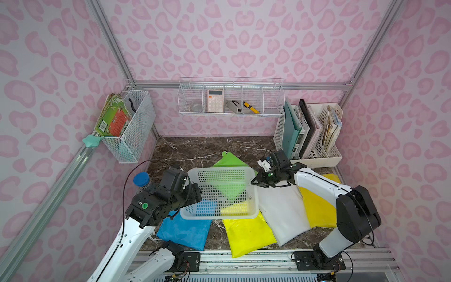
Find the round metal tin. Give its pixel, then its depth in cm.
(194, 107), 95.3 cm
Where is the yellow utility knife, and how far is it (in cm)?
(245, 104), 100.7 cm
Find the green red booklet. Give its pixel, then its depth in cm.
(115, 115), 74.5 cm
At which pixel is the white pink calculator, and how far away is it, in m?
(215, 99), 0.966 m
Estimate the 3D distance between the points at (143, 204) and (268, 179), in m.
0.51
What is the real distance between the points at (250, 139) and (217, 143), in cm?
23.5
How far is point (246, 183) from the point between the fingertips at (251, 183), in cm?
9.1
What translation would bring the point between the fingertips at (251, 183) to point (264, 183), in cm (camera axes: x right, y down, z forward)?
4.6, -1.3, -8.8
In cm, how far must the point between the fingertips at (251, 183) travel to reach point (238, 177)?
10.5
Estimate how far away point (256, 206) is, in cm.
78.7
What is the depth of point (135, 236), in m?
0.40
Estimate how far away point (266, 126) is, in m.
1.23
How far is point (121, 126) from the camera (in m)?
0.80
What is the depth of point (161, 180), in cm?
49.0
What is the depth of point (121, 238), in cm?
40.2
